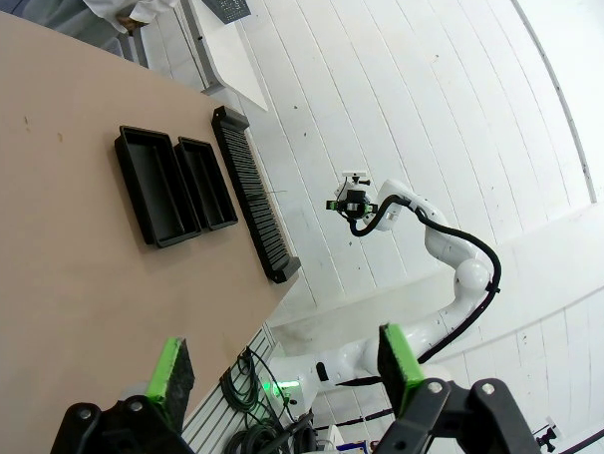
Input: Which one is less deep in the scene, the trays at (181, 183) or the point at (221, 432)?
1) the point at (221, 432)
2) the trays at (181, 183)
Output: 2
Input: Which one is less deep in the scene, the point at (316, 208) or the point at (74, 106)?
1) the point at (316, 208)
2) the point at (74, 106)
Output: 2
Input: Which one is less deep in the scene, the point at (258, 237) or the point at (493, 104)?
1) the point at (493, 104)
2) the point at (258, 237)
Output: 2
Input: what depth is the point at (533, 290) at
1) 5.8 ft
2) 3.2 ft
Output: 1
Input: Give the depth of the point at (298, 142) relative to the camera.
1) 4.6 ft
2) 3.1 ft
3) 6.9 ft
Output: 3
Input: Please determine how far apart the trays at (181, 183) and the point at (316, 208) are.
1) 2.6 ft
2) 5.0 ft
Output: 2
